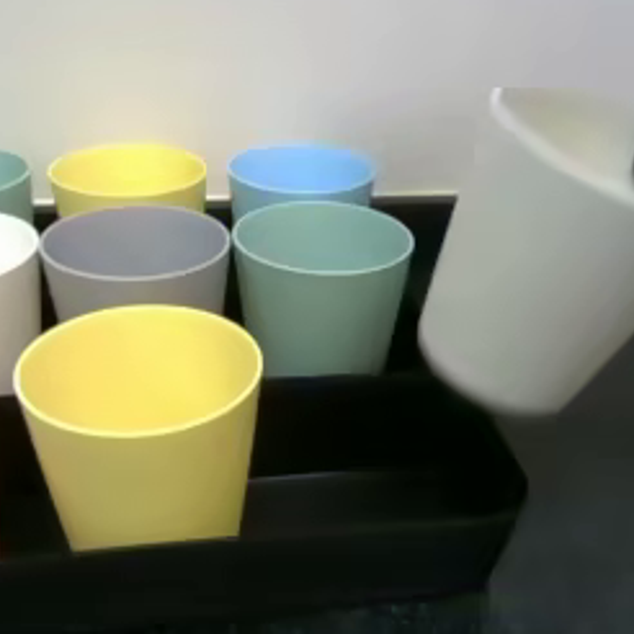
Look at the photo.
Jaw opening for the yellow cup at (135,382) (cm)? 6.3 centimetres
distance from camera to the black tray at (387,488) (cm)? 34.1 centimetres
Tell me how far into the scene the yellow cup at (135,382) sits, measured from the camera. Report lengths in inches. 11.4 inches
